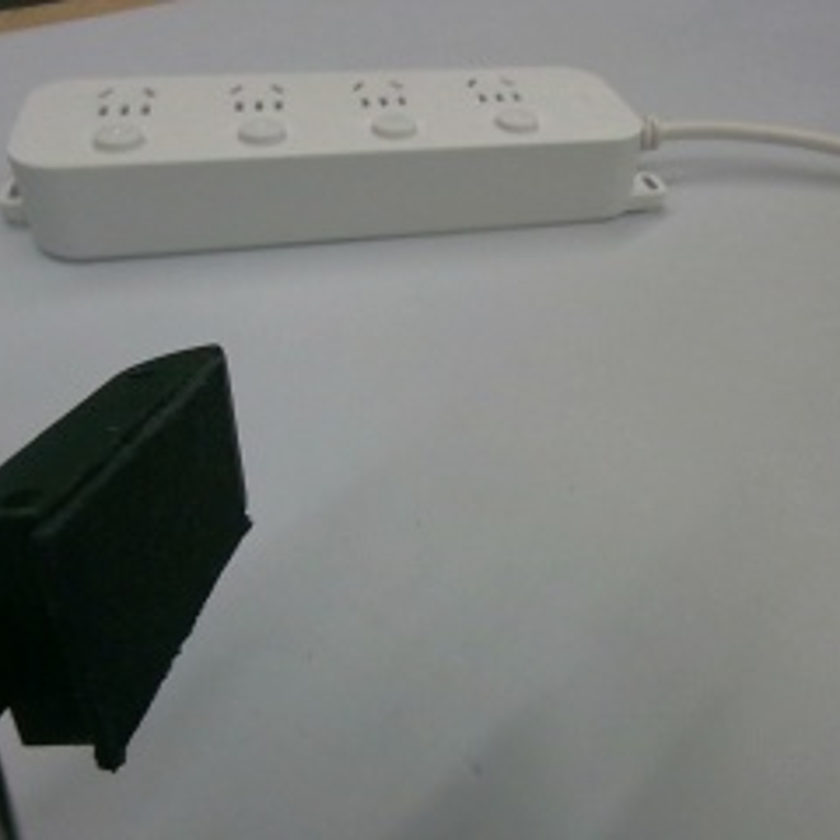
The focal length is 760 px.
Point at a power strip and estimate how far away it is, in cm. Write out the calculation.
Position in the image: (197, 162)
Edges: (14, 173), (639, 140)
Size in the image = √((639 − 14)² + (173 − 140)²) = 626 px
True size ≈ 19.4 cm
Depth = focal length × true size ÷ size in the image = 760 × 19.4 ÷ 626 = 23.6 cm
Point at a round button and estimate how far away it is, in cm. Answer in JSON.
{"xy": [393, 127], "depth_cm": 24.7}
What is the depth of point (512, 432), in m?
0.196
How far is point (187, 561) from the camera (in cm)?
8.3
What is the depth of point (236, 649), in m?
0.148
